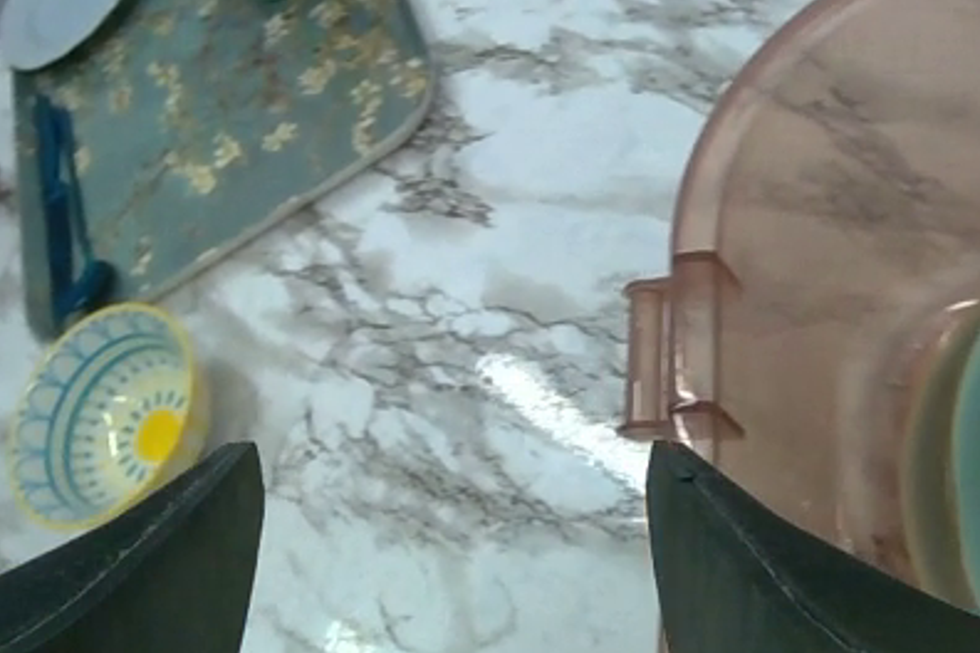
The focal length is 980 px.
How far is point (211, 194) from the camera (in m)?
0.60
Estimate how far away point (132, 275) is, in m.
0.60
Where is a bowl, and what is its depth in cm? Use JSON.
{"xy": [115, 416], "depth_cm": 54.7}
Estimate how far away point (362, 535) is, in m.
0.46
